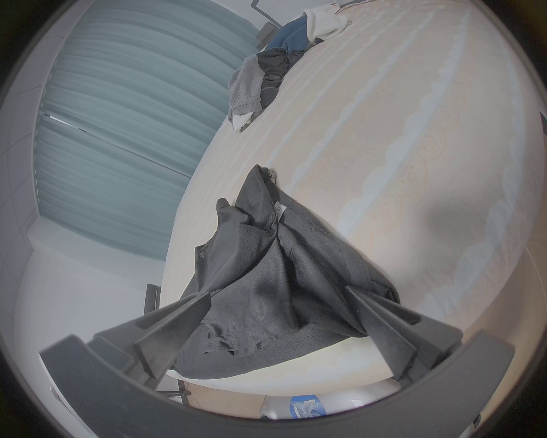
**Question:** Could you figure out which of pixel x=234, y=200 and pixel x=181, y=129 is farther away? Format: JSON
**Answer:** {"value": "pixel x=181, y=129"}

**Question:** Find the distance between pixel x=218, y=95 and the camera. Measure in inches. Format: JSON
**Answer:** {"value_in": 42.9}

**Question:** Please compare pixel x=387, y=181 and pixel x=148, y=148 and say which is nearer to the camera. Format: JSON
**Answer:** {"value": "pixel x=387, y=181"}

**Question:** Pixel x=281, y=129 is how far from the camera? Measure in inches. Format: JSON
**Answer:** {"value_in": 8.3}

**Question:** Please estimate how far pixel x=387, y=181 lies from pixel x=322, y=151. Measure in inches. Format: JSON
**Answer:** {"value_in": 2.9}

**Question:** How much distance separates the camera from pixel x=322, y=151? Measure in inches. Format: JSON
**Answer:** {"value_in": 5.2}

